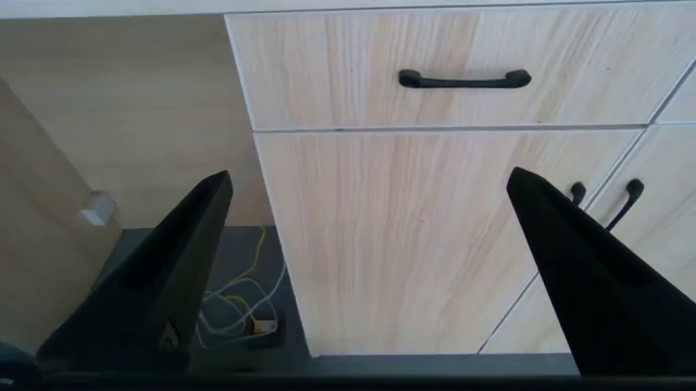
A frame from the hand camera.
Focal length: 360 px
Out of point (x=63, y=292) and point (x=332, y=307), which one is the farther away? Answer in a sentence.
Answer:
Of the two, point (x=63, y=292) and point (x=332, y=307), the farther is point (x=63, y=292).
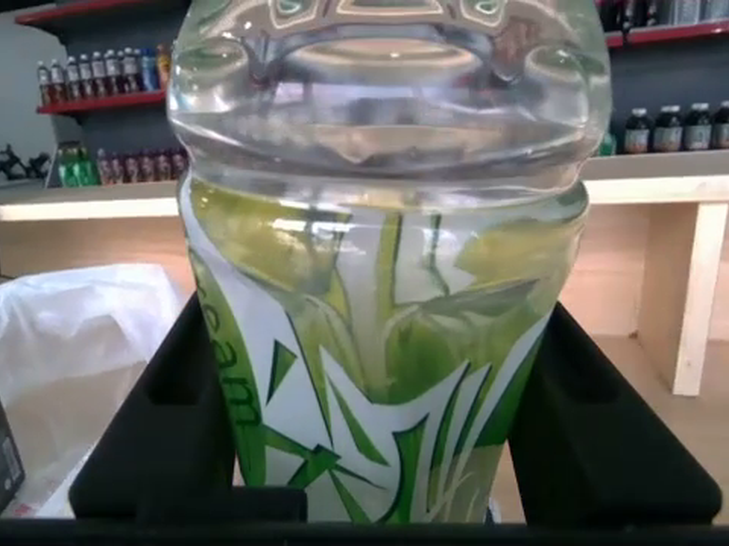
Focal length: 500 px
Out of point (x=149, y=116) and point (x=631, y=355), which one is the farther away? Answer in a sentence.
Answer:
Of the two, point (x=149, y=116) and point (x=631, y=355), the farther is point (x=149, y=116).
